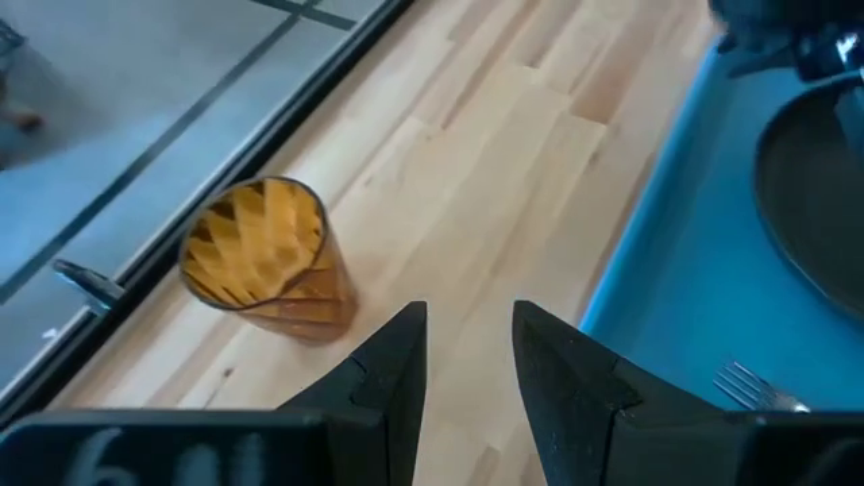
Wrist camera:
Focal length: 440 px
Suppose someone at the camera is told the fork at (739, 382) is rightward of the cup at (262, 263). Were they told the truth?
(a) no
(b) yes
b

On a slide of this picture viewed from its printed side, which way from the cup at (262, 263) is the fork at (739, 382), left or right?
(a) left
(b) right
b

